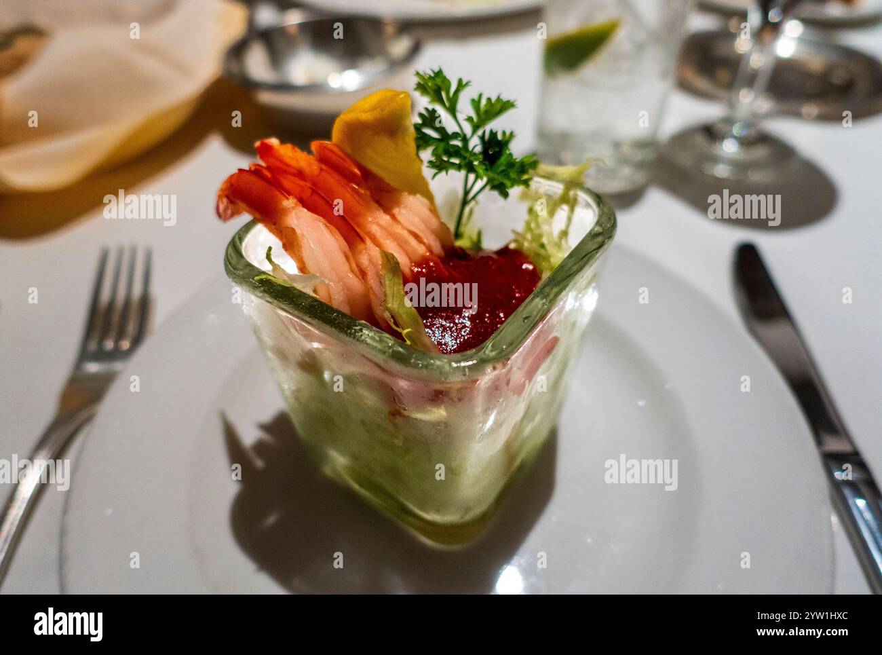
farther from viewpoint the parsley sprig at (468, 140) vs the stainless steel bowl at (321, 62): the stainless steel bowl
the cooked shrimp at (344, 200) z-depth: 7.8 inches
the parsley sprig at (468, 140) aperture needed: 1.1 inches
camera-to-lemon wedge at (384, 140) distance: 7.8 inches
